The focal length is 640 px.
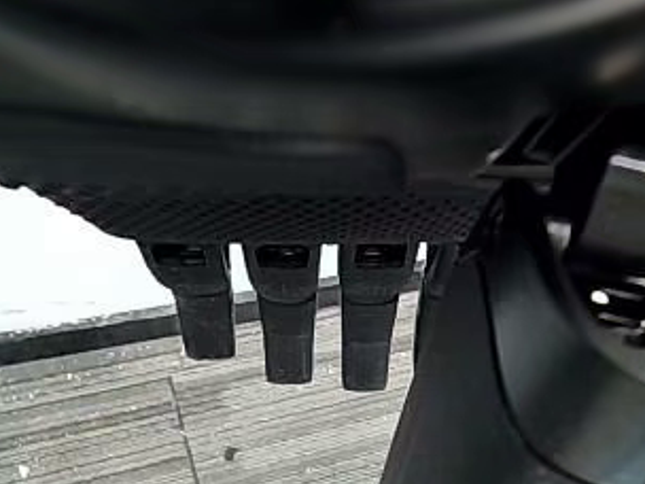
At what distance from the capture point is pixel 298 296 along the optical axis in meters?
0.145

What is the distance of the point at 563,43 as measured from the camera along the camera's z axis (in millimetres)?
54

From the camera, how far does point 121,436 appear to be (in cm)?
56.2

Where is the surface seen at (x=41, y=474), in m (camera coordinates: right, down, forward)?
(-0.246, 0.202, 0.540)

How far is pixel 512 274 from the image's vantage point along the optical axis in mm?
61

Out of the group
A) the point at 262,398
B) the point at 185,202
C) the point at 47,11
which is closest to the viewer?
the point at 47,11

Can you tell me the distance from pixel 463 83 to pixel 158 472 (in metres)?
0.568

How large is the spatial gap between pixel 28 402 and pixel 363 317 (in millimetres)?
506

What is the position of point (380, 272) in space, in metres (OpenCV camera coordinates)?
(0.011, 0.006, 0.127)

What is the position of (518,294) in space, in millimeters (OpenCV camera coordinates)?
(19, 5, 60)

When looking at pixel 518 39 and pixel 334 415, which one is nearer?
pixel 518 39

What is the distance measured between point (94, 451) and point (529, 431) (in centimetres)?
56.8

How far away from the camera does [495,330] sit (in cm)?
6.2

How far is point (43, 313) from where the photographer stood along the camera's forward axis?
480 millimetres

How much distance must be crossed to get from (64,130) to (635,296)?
5.7 cm

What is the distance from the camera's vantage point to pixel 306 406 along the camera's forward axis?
2.012ft

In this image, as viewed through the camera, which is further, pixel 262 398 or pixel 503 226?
pixel 262 398

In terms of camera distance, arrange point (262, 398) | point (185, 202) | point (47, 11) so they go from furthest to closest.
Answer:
1. point (262, 398)
2. point (185, 202)
3. point (47, 11)

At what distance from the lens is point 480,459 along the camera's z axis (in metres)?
0.064

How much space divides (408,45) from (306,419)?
0.586 meters

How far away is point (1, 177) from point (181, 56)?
0.091 ft

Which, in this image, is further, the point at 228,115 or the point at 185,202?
the point at 185,202

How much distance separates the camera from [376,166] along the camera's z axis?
0.213ft
